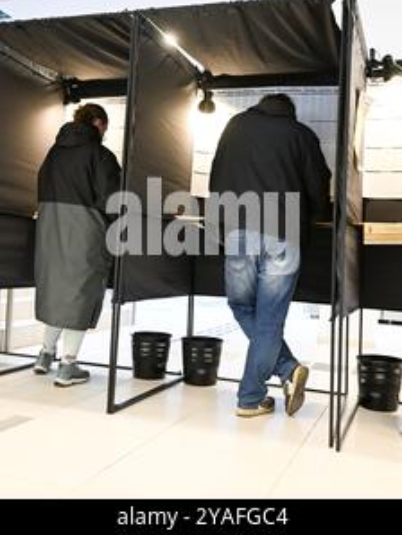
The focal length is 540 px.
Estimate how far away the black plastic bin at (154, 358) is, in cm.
345.9
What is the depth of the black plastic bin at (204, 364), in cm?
335.7
